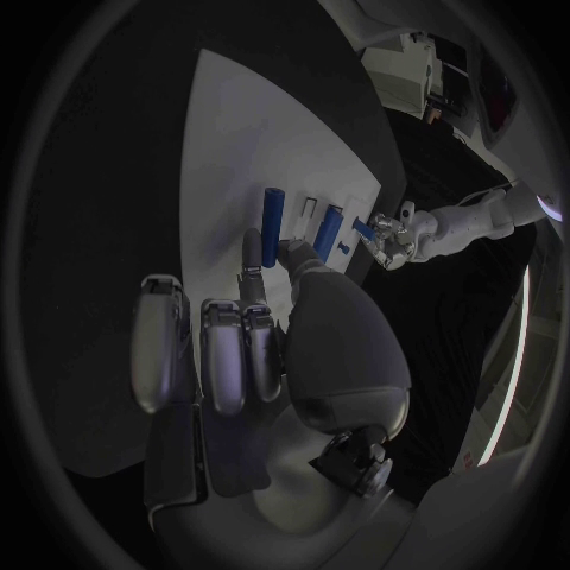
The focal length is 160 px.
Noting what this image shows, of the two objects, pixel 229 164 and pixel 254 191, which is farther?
pixel 254 191

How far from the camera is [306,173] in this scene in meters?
0.148

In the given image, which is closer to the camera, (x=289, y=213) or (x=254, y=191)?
(x=254, y=191)

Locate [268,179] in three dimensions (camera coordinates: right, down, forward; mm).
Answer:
(-11, -72, 126)

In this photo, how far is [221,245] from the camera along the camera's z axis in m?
0.128

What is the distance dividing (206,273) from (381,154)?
344 mm

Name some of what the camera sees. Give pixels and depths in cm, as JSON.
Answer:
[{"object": "blue block", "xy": [329, 232], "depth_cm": 18.2}]

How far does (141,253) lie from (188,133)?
71 millimetres

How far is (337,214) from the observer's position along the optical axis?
0.570 ft

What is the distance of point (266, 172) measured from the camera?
121 millimetres

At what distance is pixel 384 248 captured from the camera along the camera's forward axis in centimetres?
32.1

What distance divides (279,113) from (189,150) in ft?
0.238

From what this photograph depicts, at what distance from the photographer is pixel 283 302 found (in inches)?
10.01

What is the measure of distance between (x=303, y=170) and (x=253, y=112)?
0.071 meters

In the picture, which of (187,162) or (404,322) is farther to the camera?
(404,322)

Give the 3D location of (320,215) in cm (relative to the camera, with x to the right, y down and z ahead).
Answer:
(5.1, -7.2, 19.8)

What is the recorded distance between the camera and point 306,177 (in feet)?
0.496

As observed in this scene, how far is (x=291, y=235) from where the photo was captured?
0.180 meters
